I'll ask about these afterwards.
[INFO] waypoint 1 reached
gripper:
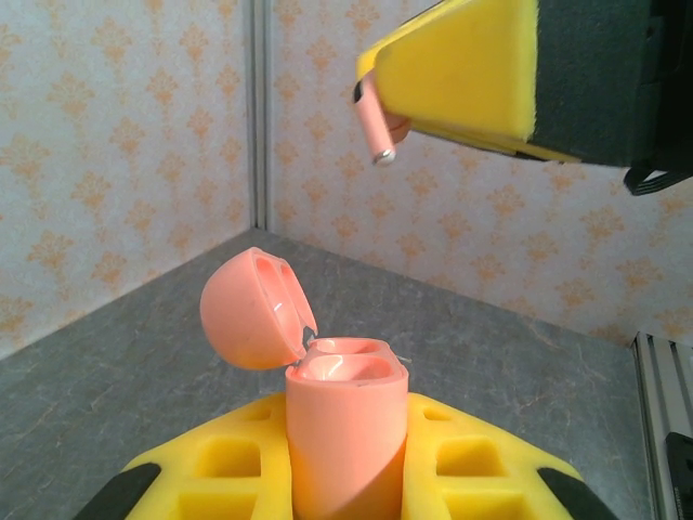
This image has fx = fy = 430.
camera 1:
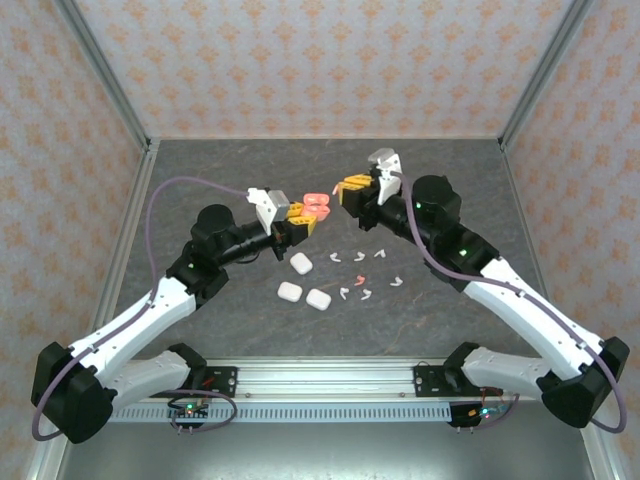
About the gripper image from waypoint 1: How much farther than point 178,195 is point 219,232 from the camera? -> 12.0 cm farther.
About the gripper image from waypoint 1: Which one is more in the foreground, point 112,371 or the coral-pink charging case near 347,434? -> Looks like the coral-pink charging case near 347,434.
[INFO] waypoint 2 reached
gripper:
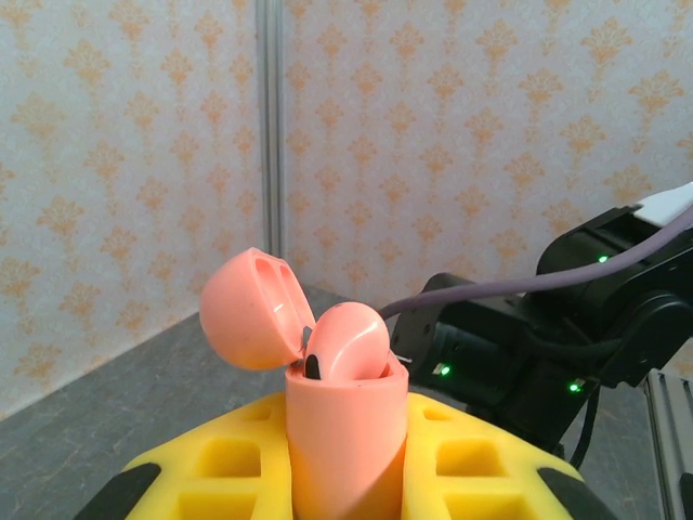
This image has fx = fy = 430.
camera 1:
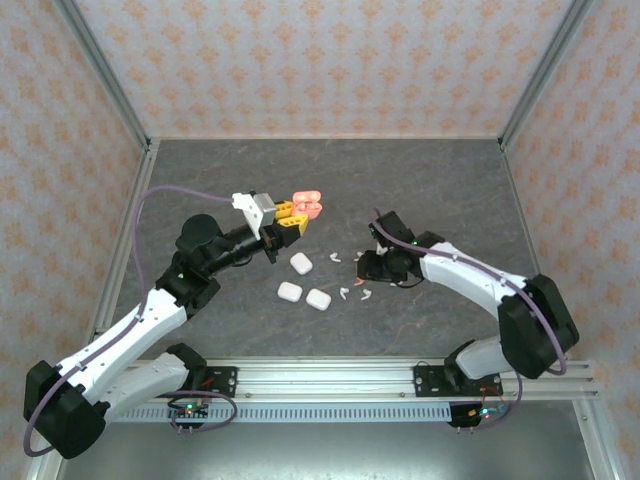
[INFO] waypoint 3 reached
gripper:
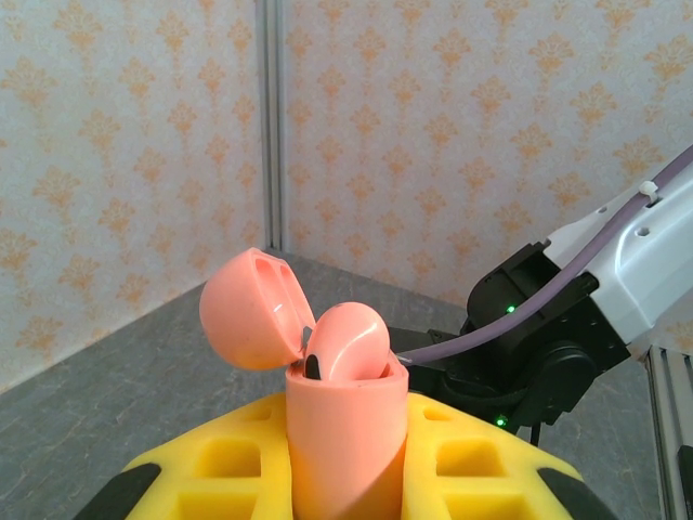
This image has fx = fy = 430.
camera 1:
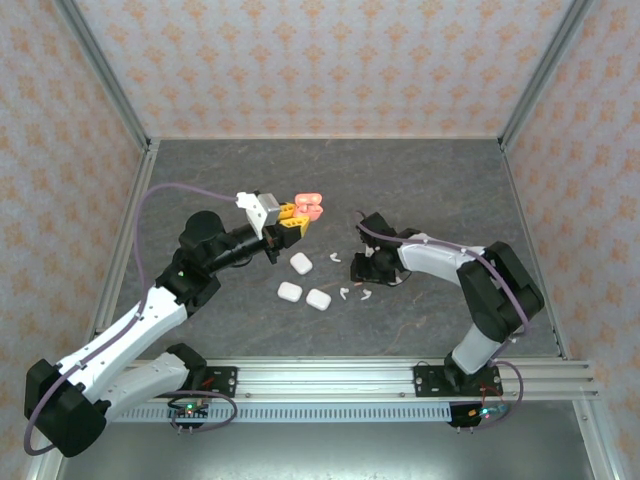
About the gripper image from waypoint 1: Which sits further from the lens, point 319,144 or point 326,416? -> point 319,144
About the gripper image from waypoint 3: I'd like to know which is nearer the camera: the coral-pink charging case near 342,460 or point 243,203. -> It looks like the coral-pink charging case near 342,460 is nearer.
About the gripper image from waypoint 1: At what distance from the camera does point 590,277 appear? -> Somewhere near 66.5 cm.
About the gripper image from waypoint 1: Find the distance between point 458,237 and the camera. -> Roughly 74.6 cm.
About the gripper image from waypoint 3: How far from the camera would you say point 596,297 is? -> 22.2 cm or so.
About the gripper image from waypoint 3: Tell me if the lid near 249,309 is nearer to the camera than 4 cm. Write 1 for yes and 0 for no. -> 0
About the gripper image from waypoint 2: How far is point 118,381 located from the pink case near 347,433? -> 63.0 cm or so.
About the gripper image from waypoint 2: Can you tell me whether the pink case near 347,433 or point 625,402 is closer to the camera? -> The pink case near 347,433 is nearer the lens.
